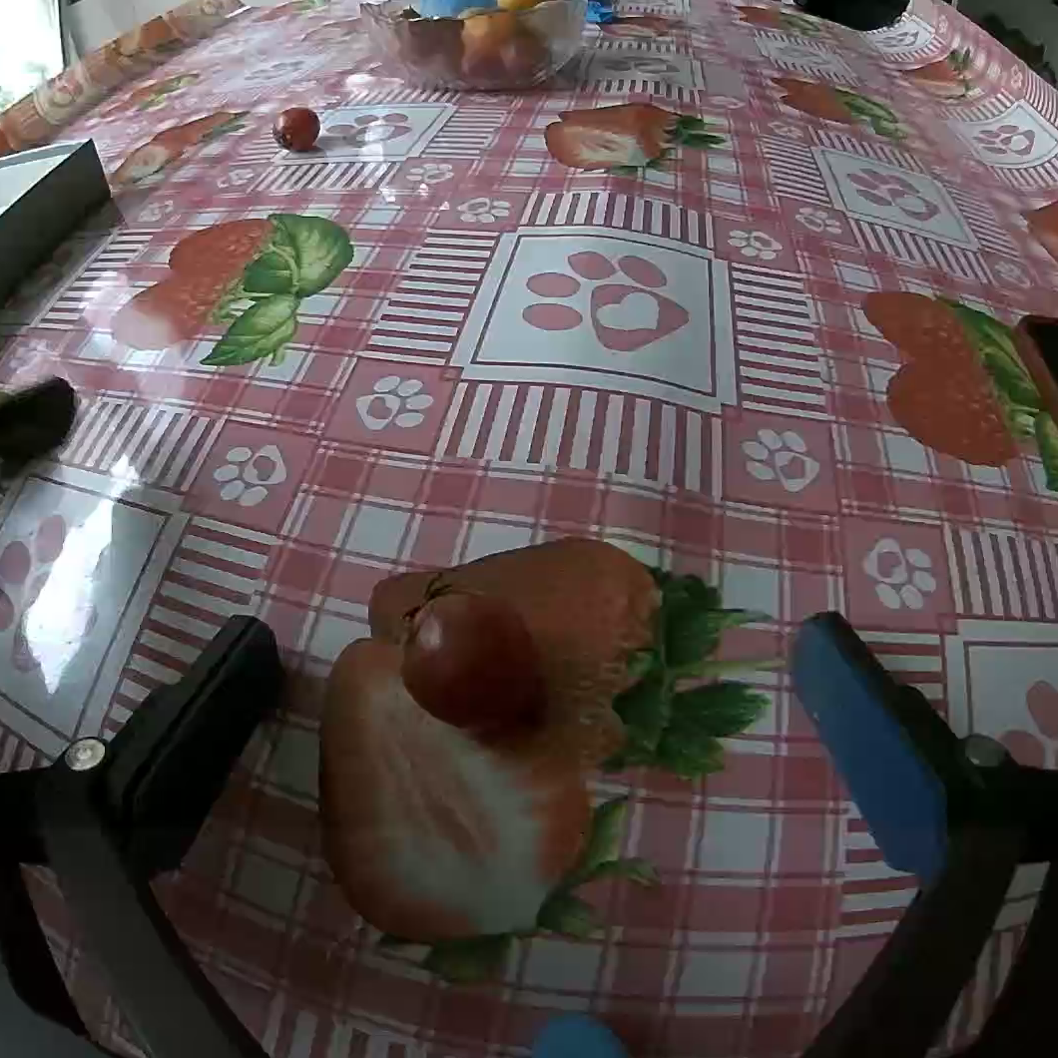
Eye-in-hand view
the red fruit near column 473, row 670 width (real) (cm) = 2.3
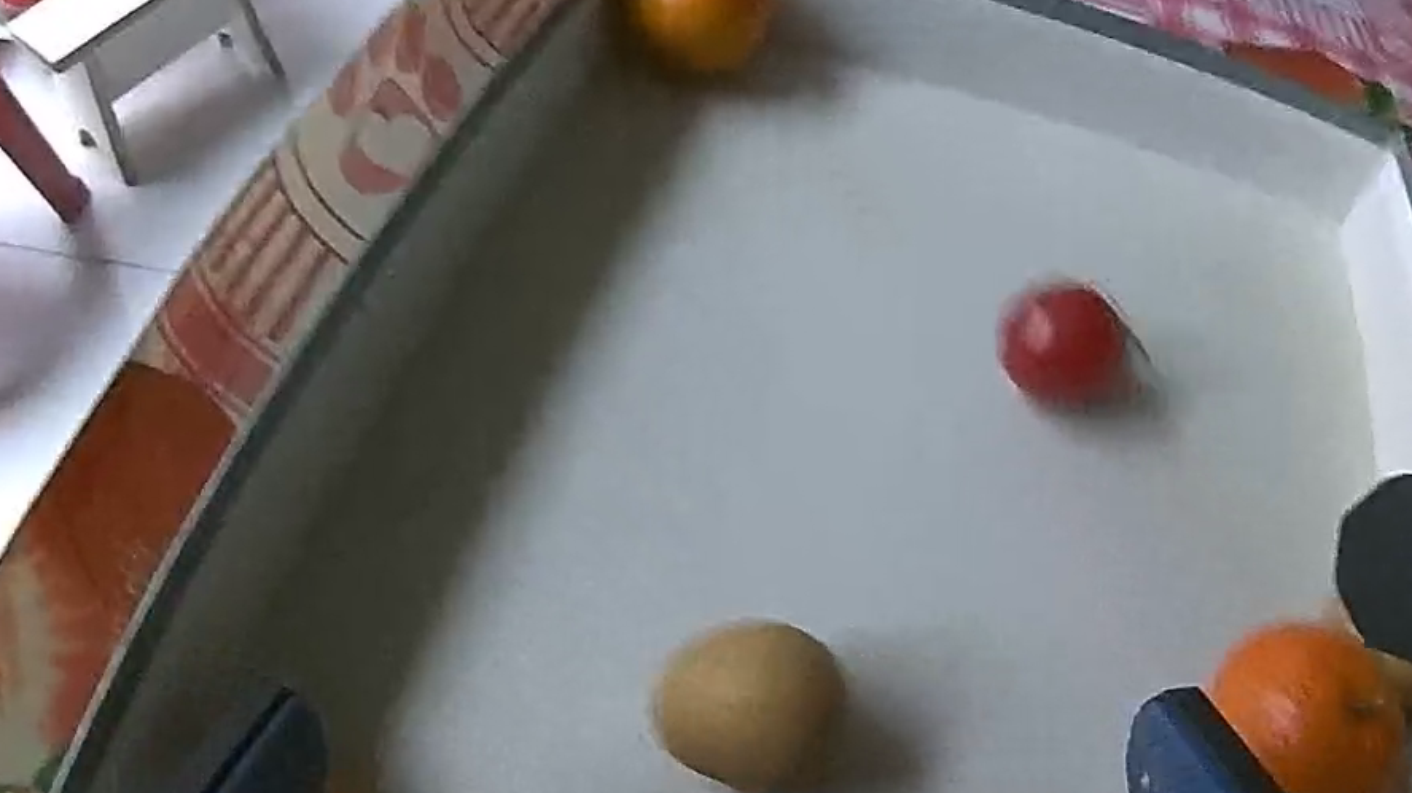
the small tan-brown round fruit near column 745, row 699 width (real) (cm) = 2.3
